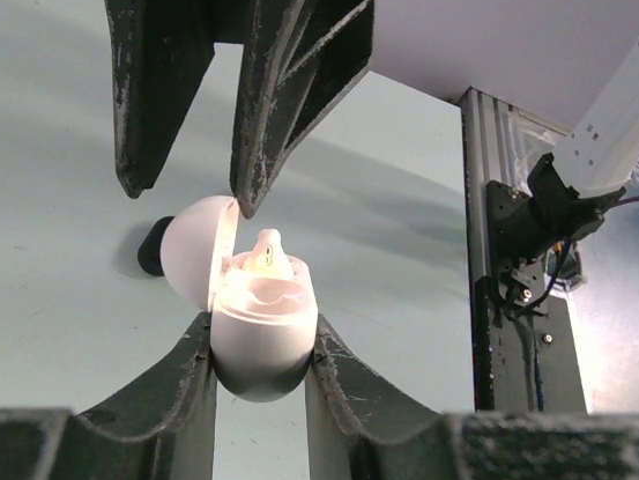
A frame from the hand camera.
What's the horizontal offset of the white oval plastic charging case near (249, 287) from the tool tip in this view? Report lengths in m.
left by 0.004m
